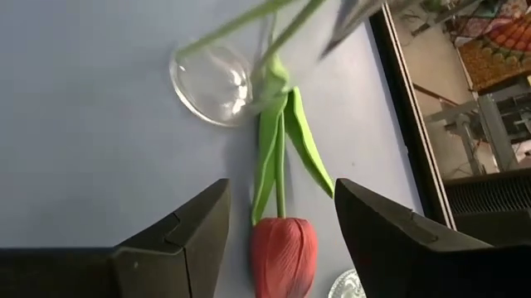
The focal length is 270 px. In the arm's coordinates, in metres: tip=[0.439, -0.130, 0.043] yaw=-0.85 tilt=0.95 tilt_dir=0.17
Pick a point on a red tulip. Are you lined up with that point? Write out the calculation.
Red tulip: at (284, 245)
Where the gripper would land if lowered vertically: (231, 209)
Offset right in the picture ≈ 0.014 m
Offset up in the picture ≈ -0.019 m
Picture right, in the arm's axes = (cos(yaw), sin(yaw)) = (cos(-0.85), sin(-0.85)) = (0.660, -0.751)
Picture up, in the arm's axes = (-sin(yaw), cos(yaw)) = (0.751, 0.660)
Move = offset right × picture right + offset up × picture up = 0.014 × (0.660, -0.751) + (-0.019) × (0.751, 0.660) = (-0.005, -0.023) m
Target = tip + move = (0.439, -0.130) + (-0.005, -0.023) = (0.434, -0.153) m
Length of the move = √((-0.005)² + (-0.023)²) = 0.024 m
Lined up (within 0.02 m)? 0.024 ≥ 0.02, so no
